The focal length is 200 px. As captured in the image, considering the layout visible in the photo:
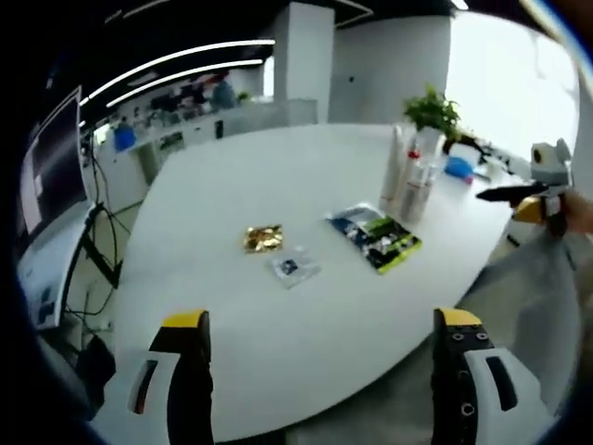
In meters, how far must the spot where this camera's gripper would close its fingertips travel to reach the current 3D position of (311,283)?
0.14

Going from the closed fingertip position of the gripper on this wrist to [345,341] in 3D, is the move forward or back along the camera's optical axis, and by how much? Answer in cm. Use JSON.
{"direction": "forward", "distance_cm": 7.6}

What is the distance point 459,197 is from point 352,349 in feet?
1.80

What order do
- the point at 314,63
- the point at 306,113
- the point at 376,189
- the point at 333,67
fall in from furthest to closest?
1. the point at 333,67
2. the point at 314,63
3. the point at 306,113
4. the point at 376,189

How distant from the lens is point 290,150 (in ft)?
2.31

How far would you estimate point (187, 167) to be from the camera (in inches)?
24.09

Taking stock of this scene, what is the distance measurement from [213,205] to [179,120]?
3.19 m

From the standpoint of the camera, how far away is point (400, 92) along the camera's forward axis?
202.2 cm

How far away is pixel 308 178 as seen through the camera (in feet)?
1.68

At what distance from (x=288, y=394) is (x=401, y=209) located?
1.203ft

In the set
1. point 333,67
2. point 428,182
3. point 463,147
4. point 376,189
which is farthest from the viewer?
point 333,67

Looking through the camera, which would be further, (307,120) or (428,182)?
(307,120)

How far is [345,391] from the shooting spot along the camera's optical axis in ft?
0.50

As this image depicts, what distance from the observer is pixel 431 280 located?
26.4 centimetres

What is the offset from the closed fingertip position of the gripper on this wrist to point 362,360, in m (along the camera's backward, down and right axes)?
(-0.056, 0.098, 0.056)

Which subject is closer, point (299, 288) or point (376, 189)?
point (299, 288)

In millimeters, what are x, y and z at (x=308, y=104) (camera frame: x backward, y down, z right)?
(-1770, -1295, -73)

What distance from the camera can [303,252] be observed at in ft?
1.01

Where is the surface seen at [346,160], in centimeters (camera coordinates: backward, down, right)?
(-63.0, -22.6, 10.4)

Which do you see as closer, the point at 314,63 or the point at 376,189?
the point at 376,189

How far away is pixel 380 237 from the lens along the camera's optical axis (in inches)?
13.07

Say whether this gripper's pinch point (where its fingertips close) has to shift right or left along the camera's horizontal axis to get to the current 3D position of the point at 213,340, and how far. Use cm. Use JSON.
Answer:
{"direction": "left", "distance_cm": 12.1}

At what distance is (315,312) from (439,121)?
3.437 ft

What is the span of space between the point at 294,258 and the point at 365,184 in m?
0.30

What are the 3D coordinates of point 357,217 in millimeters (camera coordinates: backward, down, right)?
(-376, -21, 82)

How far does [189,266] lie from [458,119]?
1.29m

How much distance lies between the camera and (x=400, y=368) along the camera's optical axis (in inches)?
6.76
